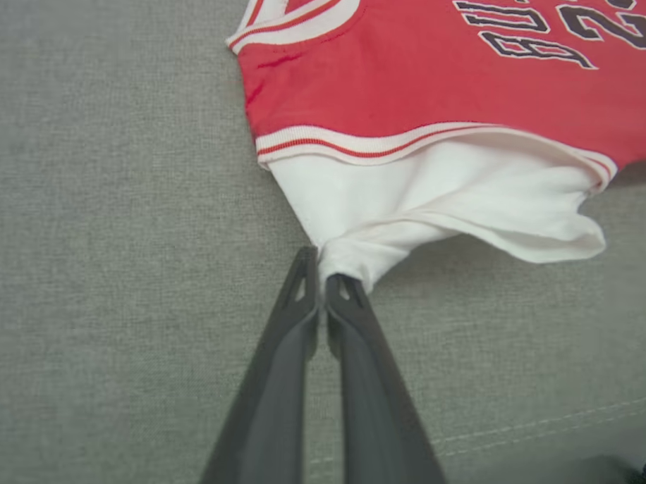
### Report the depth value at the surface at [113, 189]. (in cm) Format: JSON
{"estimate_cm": 14.5}

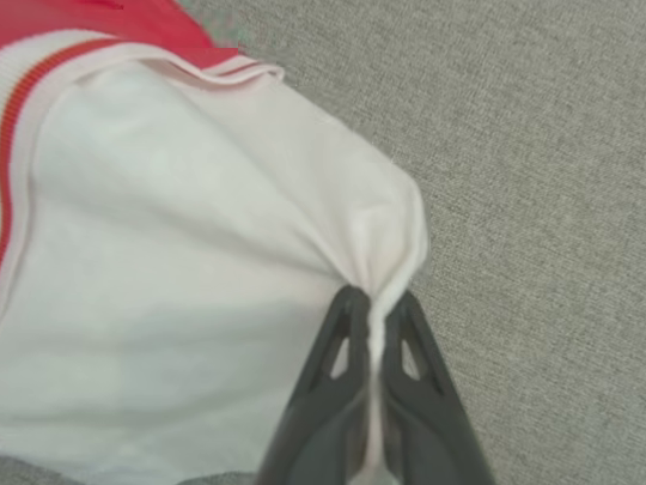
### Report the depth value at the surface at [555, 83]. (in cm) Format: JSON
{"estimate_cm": 19.8}

